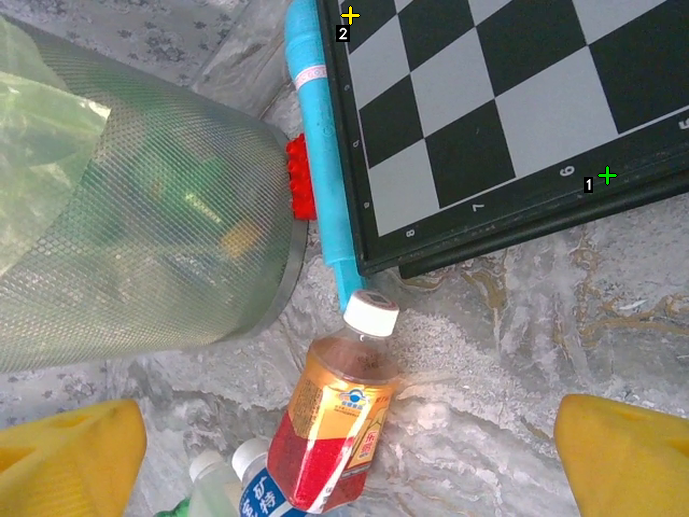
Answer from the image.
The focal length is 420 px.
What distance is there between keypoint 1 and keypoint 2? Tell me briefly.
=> The distance of keypoint 1 from keypoint 2 is about 189 mm.
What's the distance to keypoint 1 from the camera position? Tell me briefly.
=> The camera's distance to keypoint 1 comes out to 155 mm.
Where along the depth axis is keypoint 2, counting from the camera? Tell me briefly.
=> The distance from the camera to keypoint 2 is 264 mm.
